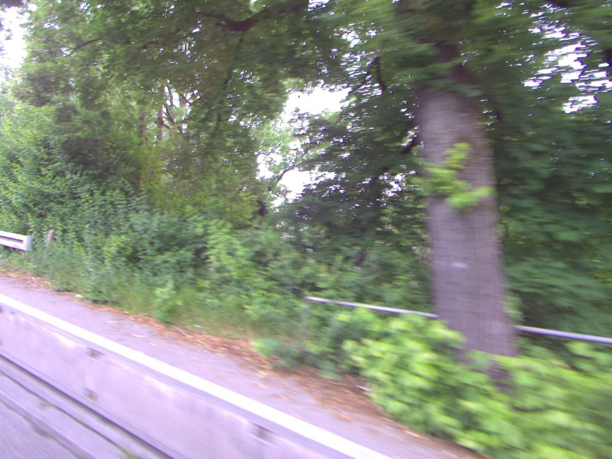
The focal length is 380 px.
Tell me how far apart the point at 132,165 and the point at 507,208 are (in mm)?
8206

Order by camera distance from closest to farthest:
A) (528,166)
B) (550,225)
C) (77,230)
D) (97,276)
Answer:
1. (528,166)
2. (550,225)
3. (97,276)
4. (77,230)

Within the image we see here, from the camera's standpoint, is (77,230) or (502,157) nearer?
(502,157)

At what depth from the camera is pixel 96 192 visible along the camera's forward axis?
789 centimetres

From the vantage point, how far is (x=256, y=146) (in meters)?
7.75

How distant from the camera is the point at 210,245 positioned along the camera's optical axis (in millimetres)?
6161

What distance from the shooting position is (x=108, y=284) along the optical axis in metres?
5.73

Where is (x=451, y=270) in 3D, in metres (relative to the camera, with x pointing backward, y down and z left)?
(-3.26, 0.34, -1.24)

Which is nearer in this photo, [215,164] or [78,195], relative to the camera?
[215,164]

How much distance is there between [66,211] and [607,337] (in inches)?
362

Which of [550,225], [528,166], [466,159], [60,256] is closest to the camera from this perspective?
[466,159]

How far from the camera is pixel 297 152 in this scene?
18.5 feet

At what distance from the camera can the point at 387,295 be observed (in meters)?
4.84

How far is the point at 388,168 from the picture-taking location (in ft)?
17.0

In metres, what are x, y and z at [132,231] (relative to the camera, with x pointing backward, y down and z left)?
(-7.22, 0.03, 3.38)

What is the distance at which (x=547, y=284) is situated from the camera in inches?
157

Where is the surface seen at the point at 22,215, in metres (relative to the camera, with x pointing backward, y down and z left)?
(-8.45, -0.30, 6.53)

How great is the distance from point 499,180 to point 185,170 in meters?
6.18

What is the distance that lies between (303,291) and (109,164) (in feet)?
21.2

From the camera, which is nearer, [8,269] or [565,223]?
[565,223]

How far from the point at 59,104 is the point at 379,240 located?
6317mm

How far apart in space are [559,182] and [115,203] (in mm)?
7182

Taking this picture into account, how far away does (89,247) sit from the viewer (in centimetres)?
717
